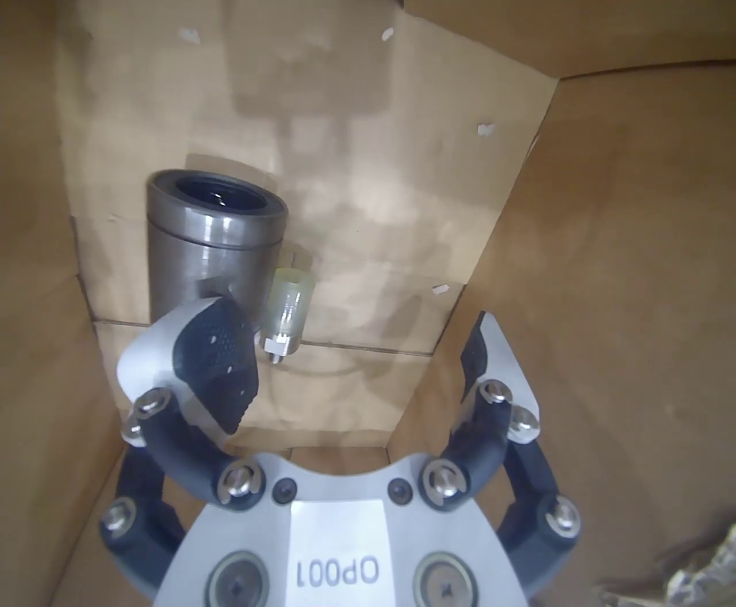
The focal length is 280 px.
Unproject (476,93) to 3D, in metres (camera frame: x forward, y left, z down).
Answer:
(0.124, -0.060, -0.096)

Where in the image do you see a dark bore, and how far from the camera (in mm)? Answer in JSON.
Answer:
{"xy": [214, 241], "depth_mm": 97}

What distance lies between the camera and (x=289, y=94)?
0.380 ft

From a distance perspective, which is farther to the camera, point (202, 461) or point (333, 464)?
point (333, 464)

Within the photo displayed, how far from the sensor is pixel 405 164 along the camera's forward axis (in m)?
0.136

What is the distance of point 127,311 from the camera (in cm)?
15.6

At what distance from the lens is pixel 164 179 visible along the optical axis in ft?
0.323

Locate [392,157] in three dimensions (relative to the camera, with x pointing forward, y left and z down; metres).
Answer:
(0.134, -0.021, -0.070)

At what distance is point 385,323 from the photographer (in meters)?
0.185

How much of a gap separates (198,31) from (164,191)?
2.77 inches

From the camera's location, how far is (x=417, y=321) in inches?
7.35

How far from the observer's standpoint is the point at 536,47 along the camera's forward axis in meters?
0.102

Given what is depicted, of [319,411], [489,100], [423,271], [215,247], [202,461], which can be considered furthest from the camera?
[319,411]

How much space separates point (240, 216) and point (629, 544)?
0.550 feet

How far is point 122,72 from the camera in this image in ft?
0.336

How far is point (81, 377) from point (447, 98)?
25.2 centimetres

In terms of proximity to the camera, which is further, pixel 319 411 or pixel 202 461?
pixel 319 411

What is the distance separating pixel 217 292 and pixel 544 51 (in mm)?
164
